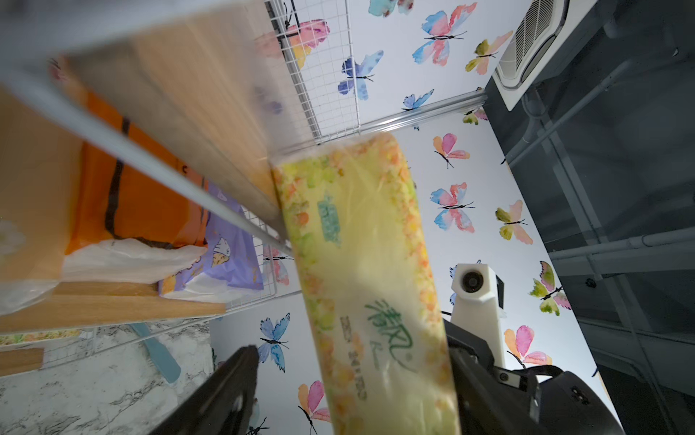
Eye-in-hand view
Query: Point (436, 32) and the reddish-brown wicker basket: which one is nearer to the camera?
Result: Not in this picture.
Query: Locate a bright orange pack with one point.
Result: (139, 196)
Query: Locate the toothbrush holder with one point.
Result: Not in view.
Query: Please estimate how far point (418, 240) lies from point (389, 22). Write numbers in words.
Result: Six hundred four millimetres.
